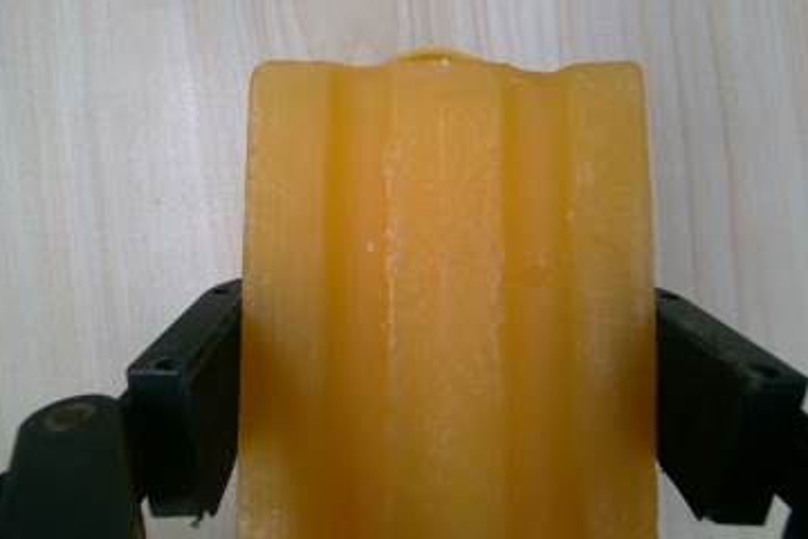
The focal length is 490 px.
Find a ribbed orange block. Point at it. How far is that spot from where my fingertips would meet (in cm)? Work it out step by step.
Where the fingertips would meet: at (425, 306), depth ≈ 11.2 cm
Ribbed orange block: at (445, 304), depth ≈ 7.6 cm
Forward = object depth - fingertip depth = 7.6 - 11.2 = -3.6 cm
Right of the fingertips ≈ 0.0 cm
Down from the fingertips ≈ -0.3 cm
Straight-line distance = sqrt(forward^2 + right^2 + down^2) = sqrt((-3.6)^2 + 0.0^2 + (-0.3)^2) = 3.6 cm
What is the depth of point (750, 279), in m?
0.167
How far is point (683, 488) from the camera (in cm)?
7.5
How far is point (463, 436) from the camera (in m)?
0.075
